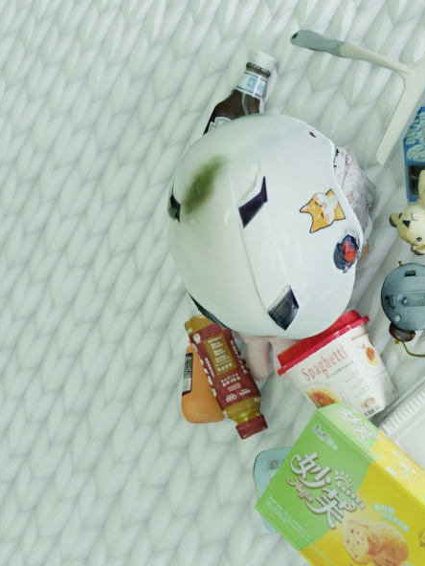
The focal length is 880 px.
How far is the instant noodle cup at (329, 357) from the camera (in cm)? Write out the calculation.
Opposite edges: (277, 372), (367, 319)
Real span ≈ 13.1 cm
Span in pixels = √((367 − 277)² + (372 − 319)²) = 104 px
Depth = focal length × real span / span in pixels = 880 × 13.1 / 104 = 110.8 cm
